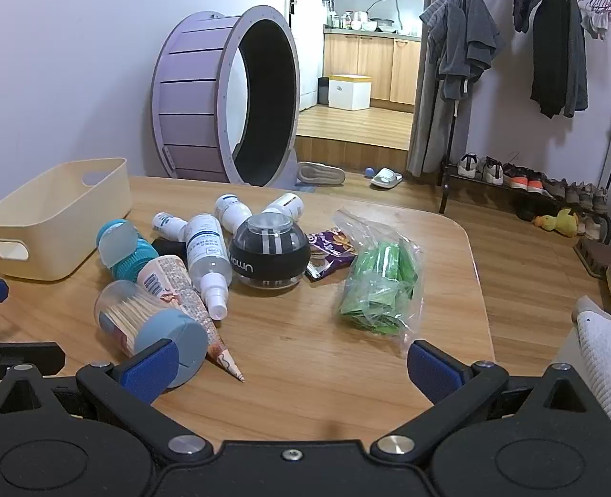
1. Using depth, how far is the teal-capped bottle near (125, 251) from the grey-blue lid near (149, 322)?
about 9.4 centimetres
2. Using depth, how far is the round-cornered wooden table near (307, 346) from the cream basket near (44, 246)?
about 26.3 centimetres
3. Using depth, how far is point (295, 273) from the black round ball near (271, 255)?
about 2.6 centimetres
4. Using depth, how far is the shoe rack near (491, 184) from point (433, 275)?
about 156.4 centimetres
